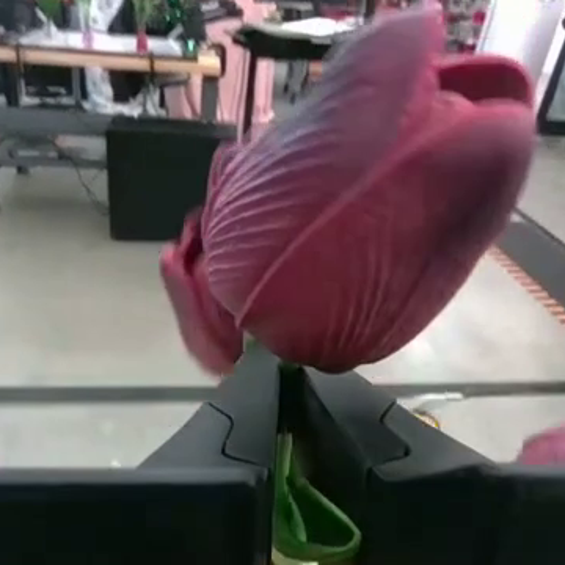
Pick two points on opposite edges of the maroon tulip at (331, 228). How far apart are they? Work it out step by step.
Physical span ≈ 8.8 cm
Opposite edges: (189, 352), (519, 66)
Span in pixels = √((519 − 189)² + (352 − 66)²) = 437 px
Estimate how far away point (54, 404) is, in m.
1.631
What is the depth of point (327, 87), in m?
0.073
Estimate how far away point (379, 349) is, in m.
0.082
